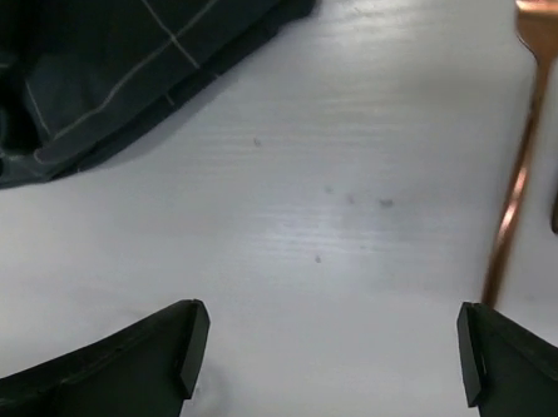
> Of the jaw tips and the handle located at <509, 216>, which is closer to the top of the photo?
the handle located at <509, 216>
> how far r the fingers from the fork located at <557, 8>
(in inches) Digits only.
5.0
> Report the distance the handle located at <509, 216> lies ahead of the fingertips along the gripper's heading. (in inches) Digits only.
2.3
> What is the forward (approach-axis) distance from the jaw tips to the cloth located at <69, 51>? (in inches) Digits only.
4.5
